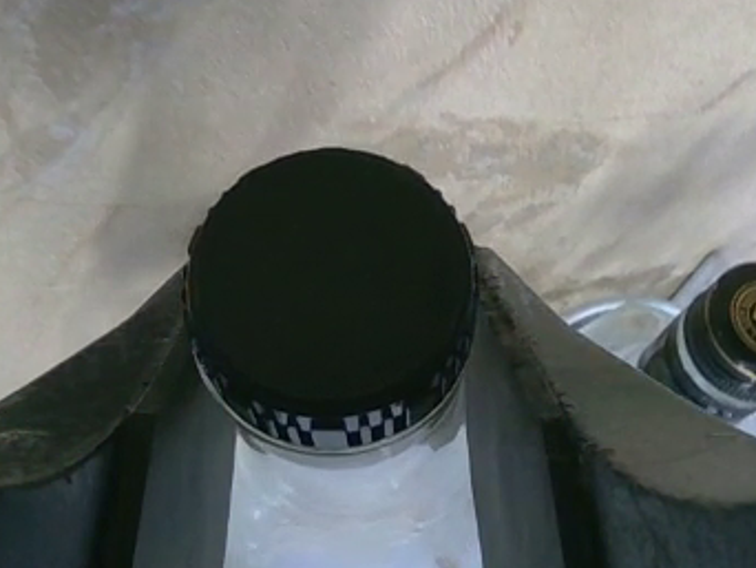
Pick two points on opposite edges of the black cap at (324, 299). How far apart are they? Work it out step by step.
True span ≈ 3.0 cm
Opposite edges: (186, 299), (474, 299)
Span in the image = 474 - 186 = 288 px
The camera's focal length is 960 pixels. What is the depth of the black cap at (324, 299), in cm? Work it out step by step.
Distance = focal length * true span / span in the image = 960 * 3.0 / 288 = 10.0 cm
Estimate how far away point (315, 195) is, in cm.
10.6
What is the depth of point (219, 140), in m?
0.185
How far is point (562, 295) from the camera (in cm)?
31.9
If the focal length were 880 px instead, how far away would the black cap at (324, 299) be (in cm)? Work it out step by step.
Distance = focal length * true span / span in the image = 880 * 3.0 / 288 = 9.2 cm
